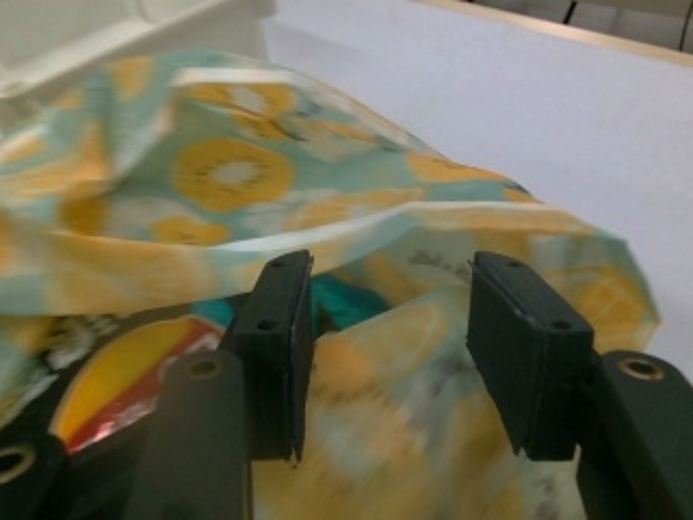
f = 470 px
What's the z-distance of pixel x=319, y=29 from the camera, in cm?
44.2 centimeters
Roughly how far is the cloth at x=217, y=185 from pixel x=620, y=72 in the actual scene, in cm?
29.7 centimeters
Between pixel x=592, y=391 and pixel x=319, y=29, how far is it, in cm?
44.5 centimeters
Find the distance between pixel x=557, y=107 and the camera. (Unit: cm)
30.8 centimeters
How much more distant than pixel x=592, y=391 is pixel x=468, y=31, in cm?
32.3 centimeters
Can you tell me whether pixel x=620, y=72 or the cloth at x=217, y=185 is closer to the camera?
The cloth at x=217, y=185
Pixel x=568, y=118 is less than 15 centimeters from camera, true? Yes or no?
No
